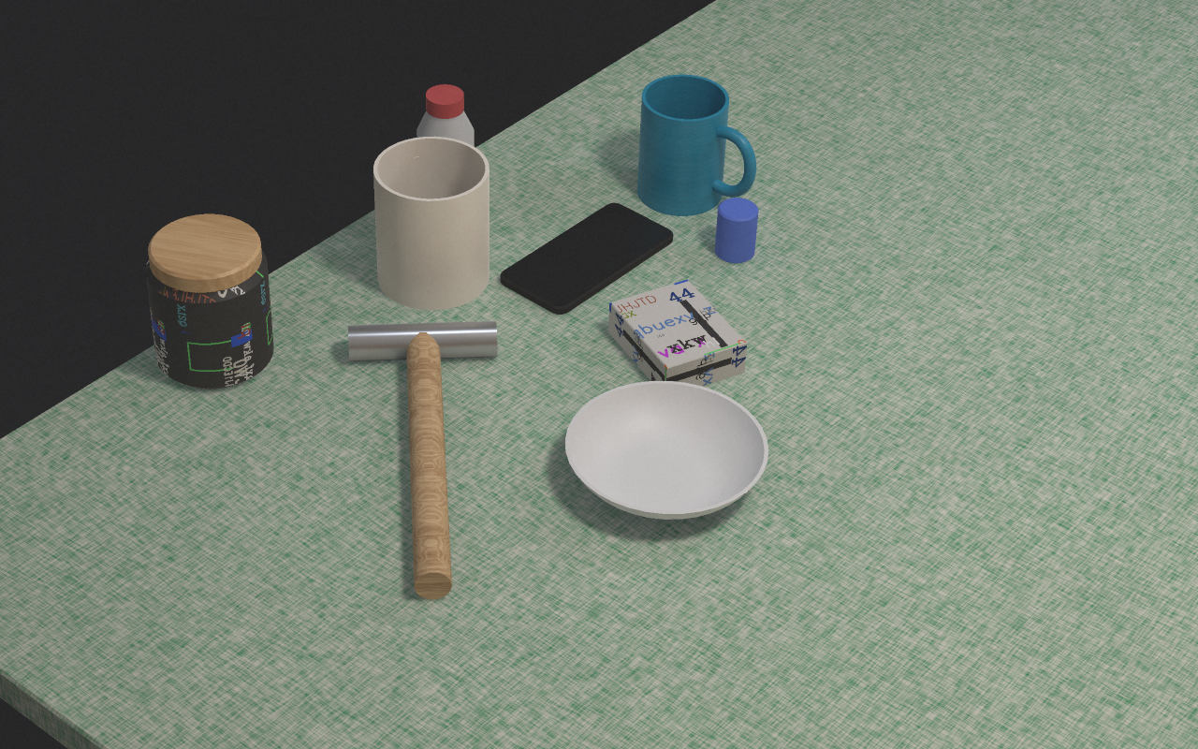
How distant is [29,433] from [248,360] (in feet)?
0.54

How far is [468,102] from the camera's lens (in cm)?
327.0

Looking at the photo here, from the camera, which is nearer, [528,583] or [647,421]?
[528,583]

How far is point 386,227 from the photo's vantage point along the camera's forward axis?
1704mm

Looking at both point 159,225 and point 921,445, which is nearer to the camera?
point 921,445

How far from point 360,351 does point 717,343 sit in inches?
10.40

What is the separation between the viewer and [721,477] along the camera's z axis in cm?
158.6

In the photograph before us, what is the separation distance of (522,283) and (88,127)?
5.273 feet

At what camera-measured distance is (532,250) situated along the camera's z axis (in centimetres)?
179.9

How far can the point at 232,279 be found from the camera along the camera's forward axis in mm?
1596

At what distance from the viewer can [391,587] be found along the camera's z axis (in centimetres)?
149.7

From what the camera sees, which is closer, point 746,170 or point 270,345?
point 270,345

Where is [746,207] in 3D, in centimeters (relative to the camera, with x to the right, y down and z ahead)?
(11.7, -13.2, 177.9)

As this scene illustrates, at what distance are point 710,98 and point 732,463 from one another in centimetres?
38.1

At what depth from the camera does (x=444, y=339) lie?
65.77 inches

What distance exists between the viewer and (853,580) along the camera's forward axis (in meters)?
1.52

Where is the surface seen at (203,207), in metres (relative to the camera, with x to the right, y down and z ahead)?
(-0.535, -0.226, 3.044)
